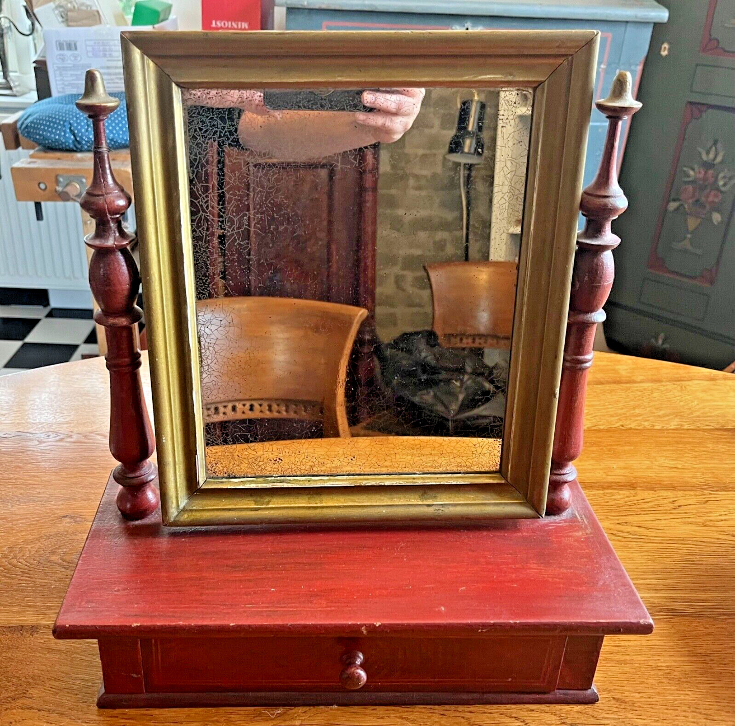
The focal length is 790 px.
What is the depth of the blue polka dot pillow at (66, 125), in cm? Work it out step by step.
Endpoints: (17, 126), (127, 122)
Physical span ≈ 30.2 cm
Span in the image = √((127 - 17)² + (126 - 122)²) = 110 px
Depth = focal length · physical span / span in the image = 790 · 30.2 / 110 = 216.9 cm
